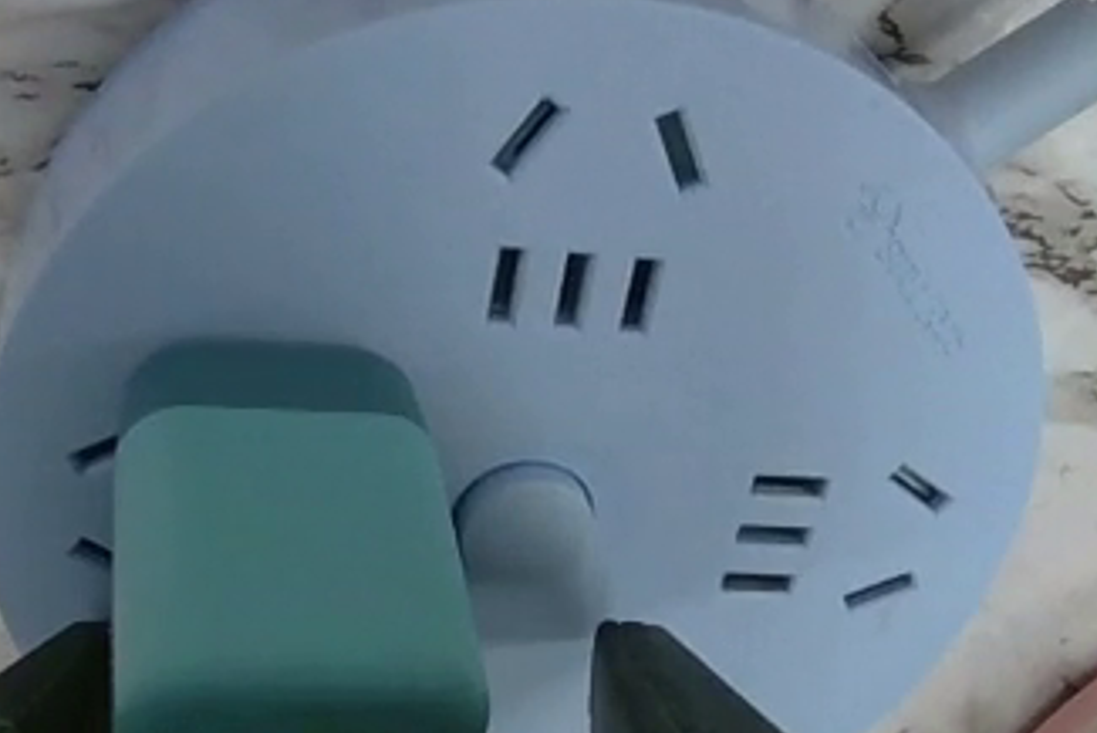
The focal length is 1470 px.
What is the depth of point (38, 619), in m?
0.15
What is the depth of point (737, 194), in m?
0.13
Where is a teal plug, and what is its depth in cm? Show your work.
Location: (298, 653)
Endpoints: (116, 692), (484, 692)
Apparent size = 484 - 116 = 368 px
True size ~ 2.5 cm
Depth = focal length * true size / apparent size = 1470 * 2.5 / 368 = 10.0 cm
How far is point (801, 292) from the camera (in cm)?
13.6
